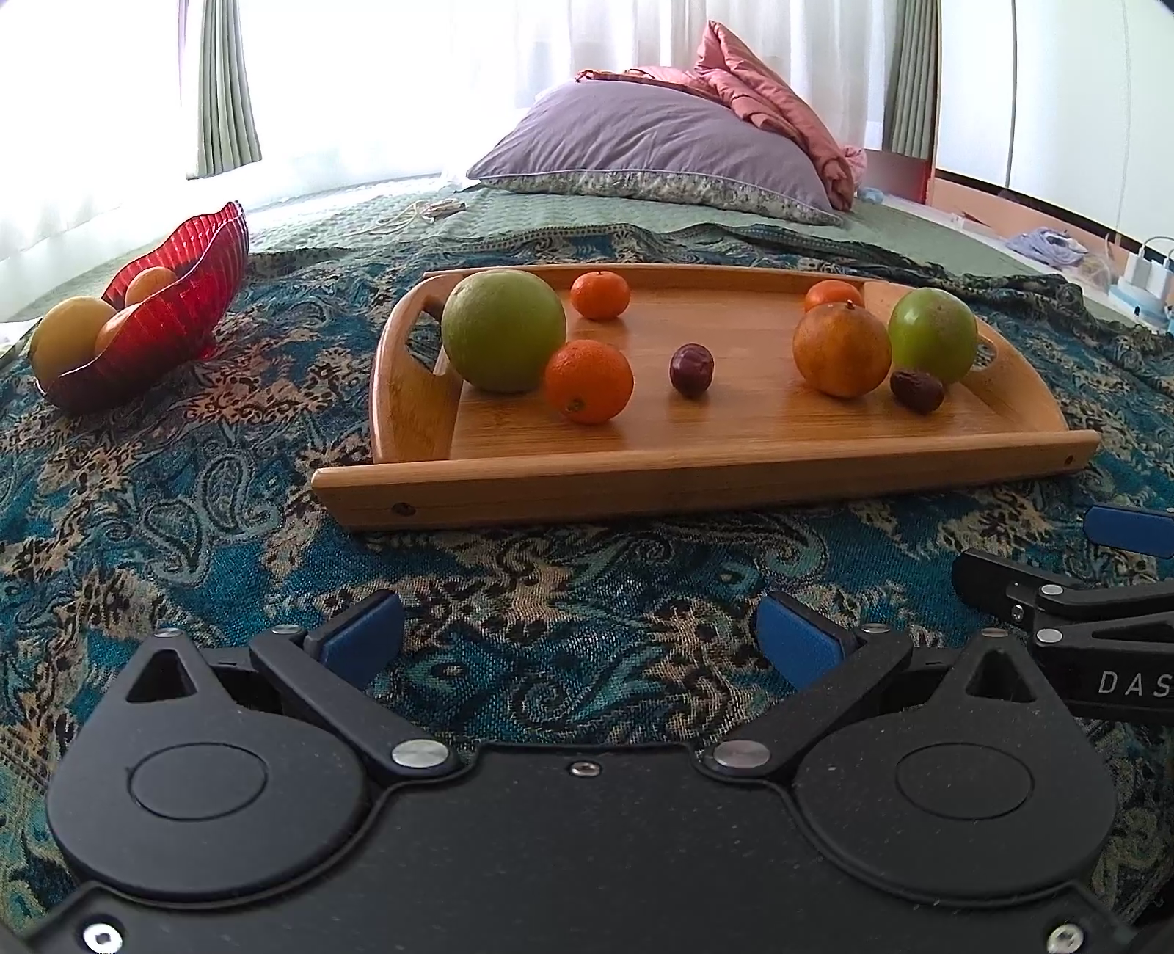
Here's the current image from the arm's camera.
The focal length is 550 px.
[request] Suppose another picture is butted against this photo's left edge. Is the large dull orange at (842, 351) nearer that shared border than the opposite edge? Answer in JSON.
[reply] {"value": "no"}
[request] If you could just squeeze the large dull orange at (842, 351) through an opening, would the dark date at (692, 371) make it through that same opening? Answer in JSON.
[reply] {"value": "yes"}
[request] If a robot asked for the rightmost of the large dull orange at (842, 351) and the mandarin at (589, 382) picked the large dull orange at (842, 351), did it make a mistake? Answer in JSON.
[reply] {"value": "no"}
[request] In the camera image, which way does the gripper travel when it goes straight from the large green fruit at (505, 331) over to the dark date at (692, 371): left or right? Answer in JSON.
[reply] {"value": "right"}
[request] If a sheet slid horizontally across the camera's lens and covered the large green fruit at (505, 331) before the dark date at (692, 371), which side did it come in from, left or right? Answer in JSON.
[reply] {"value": "left"}
